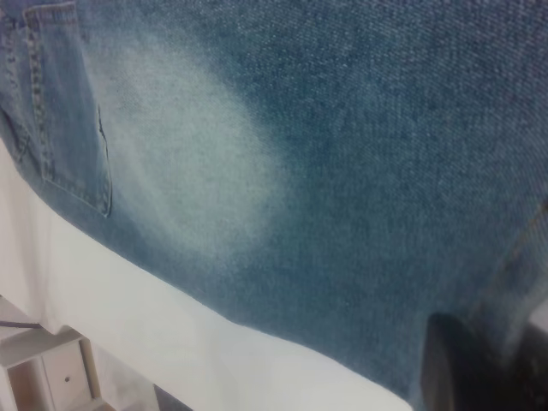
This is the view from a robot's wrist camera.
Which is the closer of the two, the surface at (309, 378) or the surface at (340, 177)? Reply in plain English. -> the surface at (340, 177)
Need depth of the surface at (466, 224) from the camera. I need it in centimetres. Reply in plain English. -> 14.9 centimetres.
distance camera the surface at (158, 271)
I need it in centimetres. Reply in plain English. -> 27.7 centimetres, roughly.
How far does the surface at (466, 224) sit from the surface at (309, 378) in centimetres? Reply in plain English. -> roughly 11.2 centimetres
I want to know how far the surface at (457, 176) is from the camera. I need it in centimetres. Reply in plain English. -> Roughly 14.6 centimetres.
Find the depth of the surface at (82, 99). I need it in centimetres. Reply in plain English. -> 30.6 centimetres, roughly.
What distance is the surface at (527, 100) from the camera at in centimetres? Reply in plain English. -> I'd say 12.9 centimetres.
